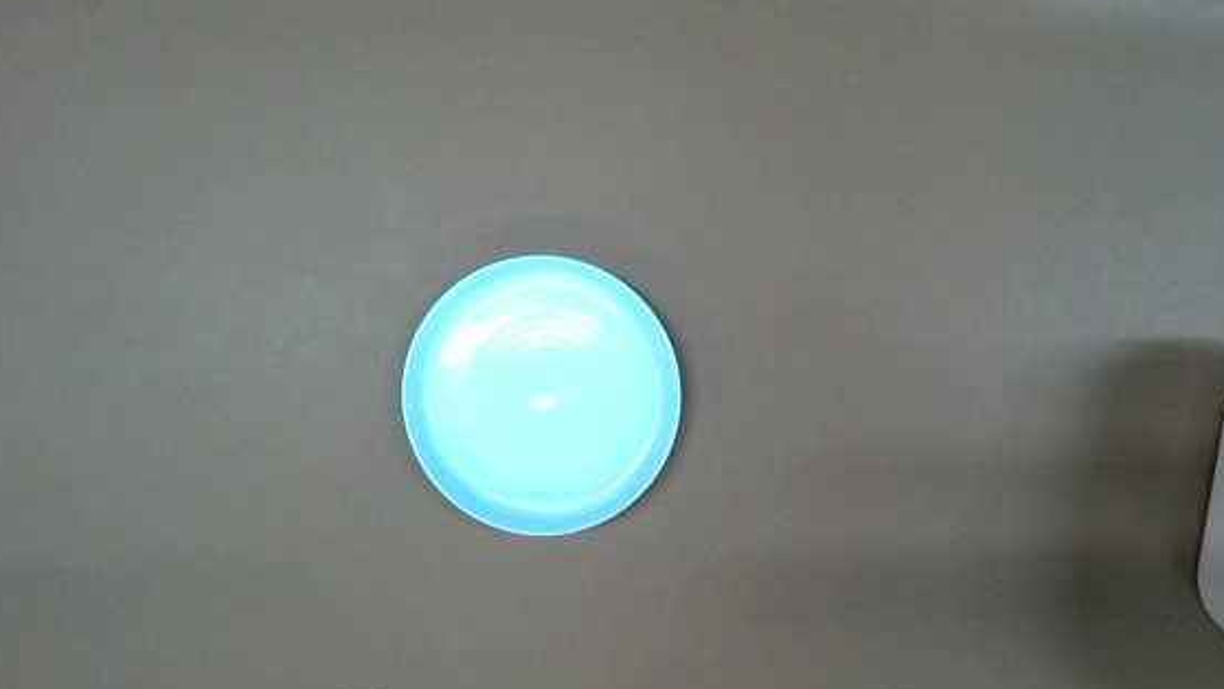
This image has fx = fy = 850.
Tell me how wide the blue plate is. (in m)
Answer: approximately 0.186 m
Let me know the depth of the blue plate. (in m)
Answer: approximately 0.575 m
